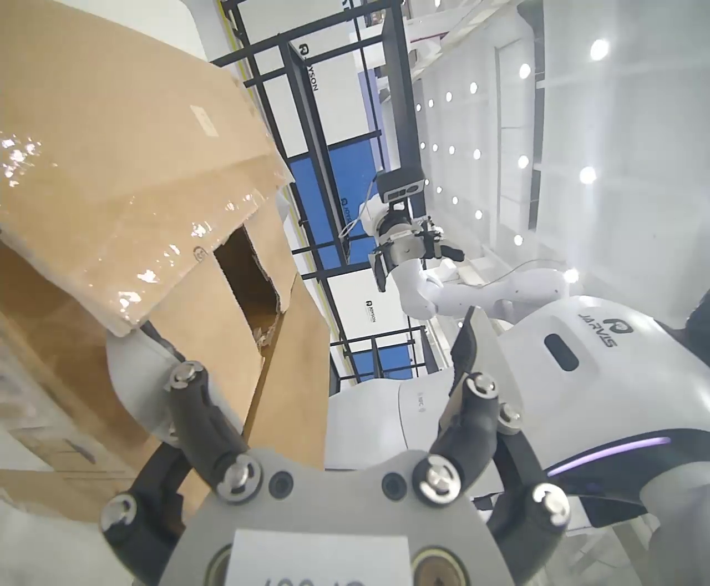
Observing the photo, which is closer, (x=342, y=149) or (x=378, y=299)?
(x=342, y=149)

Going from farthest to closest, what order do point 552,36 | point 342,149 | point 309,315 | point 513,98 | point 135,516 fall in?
1. point 513,98
2. point 552,36
3. point 342,149
4. point 309,315
5. point 135,516

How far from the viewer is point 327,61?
236.6 centimetres

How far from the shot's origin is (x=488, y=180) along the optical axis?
4995 millimetres

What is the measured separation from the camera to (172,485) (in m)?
0.079

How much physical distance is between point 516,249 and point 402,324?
9.508 ft

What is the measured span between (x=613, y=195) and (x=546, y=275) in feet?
15.101

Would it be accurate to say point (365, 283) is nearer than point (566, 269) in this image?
Yes

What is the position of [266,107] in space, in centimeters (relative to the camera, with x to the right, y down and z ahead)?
(-72.3, -189.0, 256.2)

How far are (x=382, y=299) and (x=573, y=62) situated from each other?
4208 mm

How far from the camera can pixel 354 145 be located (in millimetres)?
2717

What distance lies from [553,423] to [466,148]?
20.604ft

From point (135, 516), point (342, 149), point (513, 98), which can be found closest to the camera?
point (135, 516)

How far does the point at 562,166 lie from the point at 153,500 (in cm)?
555.6

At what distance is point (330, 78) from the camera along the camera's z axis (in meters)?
2.441

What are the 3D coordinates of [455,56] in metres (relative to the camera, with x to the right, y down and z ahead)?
(2.153, -4.493, 4.650)

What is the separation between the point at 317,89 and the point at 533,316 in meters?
2.947

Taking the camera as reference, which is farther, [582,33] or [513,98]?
[513,98]

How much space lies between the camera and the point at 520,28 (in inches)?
142.22

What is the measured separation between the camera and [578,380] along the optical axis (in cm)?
32.6

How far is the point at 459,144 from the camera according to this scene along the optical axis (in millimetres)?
5374

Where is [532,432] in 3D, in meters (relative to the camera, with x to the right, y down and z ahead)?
(0.259, 0.180, 0.342)

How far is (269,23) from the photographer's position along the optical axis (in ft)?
7.385
